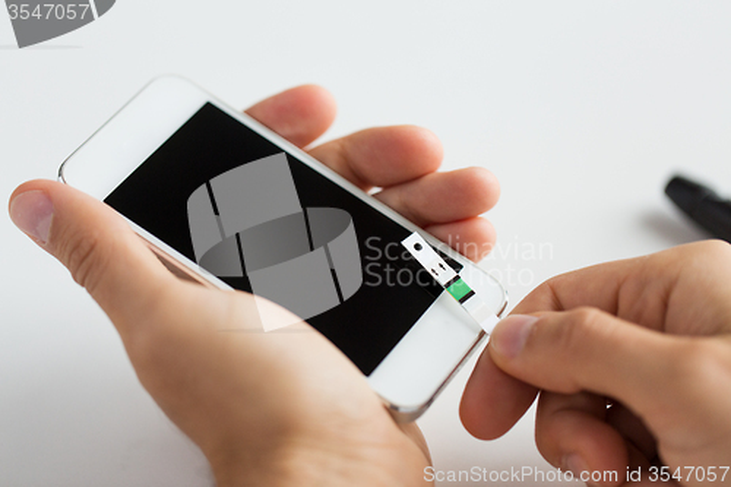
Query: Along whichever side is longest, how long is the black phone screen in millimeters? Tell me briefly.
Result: Physically, the black phone screen is about 84mm in length.
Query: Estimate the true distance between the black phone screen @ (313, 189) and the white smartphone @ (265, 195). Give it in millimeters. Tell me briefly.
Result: The black phone screen @ (313, 189) and the white smartphone @ (265, 195) sit about 14mm from each other.
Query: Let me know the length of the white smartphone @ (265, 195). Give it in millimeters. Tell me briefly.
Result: The longest visible dimension of the white smartphone @ (265, 195) is 117mm.
